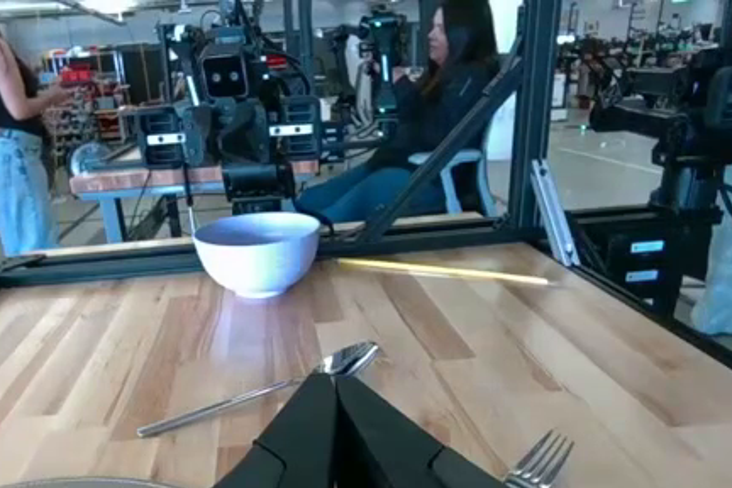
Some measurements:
(1) Tell me whether the spoon near (263, 393) is left or right of the end effector.
Solution: left
(2) Work out how far the spoon near (263, 393) is from the camera's viewpoint.
Solution: 44.7 centimeters
